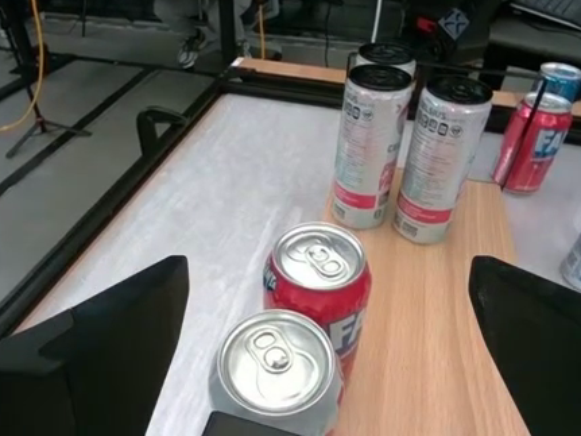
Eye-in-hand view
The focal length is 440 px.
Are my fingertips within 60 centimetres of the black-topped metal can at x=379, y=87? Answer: Yes.
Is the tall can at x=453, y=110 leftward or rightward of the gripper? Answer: right
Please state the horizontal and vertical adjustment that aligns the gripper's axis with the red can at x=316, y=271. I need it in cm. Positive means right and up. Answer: (0.7, -6.8)
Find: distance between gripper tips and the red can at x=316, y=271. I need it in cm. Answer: 13.8
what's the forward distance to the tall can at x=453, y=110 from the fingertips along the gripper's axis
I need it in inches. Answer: 9.7
